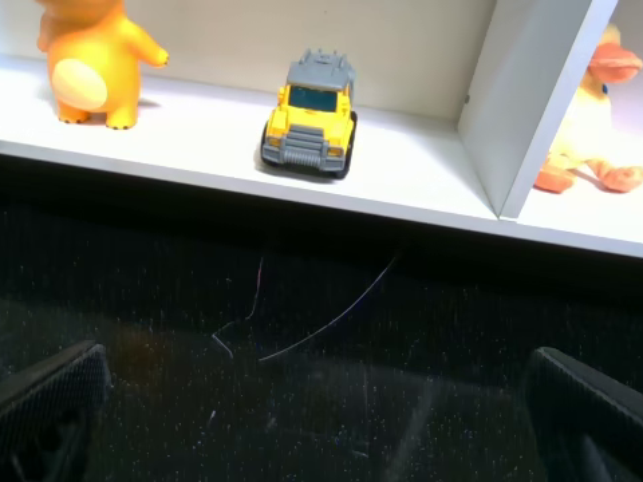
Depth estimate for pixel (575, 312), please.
373mm from the camera.
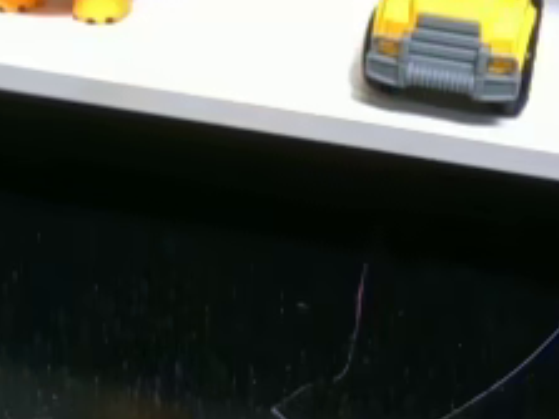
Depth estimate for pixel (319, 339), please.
334mm from the camera.
